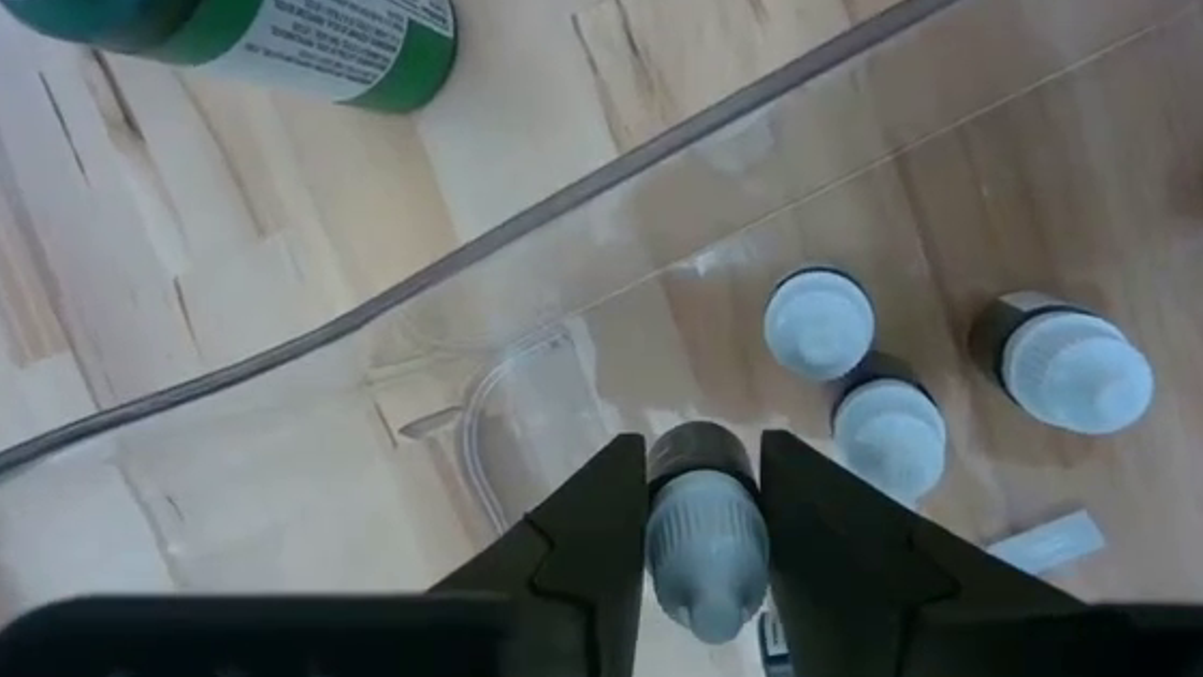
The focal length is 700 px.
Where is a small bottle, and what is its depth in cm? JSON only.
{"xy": [1062, 359], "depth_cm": 10.2}
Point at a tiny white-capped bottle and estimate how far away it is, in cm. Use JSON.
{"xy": [819, 314], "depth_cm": 10.9}
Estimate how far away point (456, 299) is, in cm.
17.0
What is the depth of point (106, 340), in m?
0.200
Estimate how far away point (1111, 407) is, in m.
0.099
